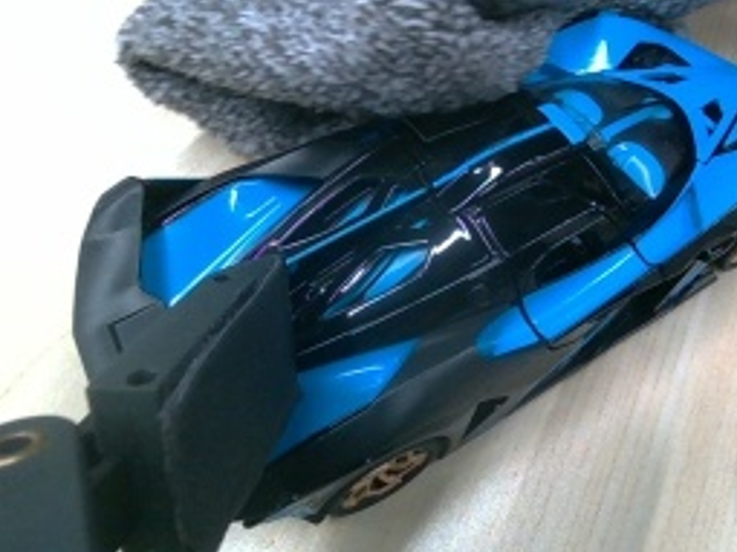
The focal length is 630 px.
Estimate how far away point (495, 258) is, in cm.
11.0
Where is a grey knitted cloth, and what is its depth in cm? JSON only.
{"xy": [348, 15], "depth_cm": 12.0}
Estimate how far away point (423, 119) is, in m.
0.13
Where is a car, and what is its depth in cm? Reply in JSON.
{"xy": [489, 232], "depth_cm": 11.0}
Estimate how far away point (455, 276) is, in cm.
10.9
